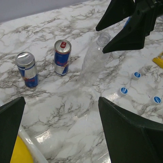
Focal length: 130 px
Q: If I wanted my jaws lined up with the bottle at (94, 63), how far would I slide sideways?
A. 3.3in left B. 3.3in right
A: B. 3.3in right
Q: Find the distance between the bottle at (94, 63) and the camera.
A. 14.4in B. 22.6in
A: A. 14.4in
